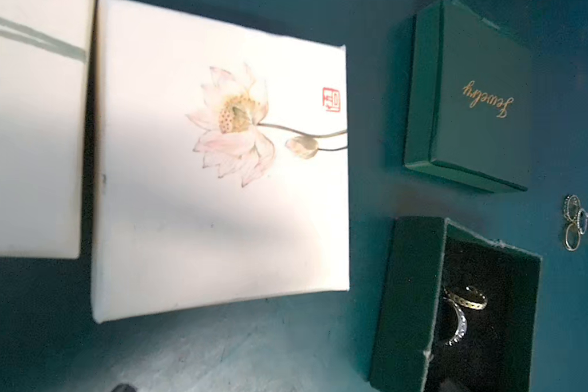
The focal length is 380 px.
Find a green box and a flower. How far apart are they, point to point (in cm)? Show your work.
Green box: pixel (468, 134), depth: about 20.0 cm
Flower: pixel (235, 146), depth: about 12.5 cm
Offset across the image: about 11.1 cm
Depth offset = 20.0 - 12.5 = 7.5 cm
Straight-line distance = sqrt(offset across the image^2 + depth offset^2) = sqrt(11.1^2 + 7.5^2) = 13.4 cm
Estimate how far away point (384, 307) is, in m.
0.189
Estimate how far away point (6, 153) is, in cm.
9.6
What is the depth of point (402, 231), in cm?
19.3
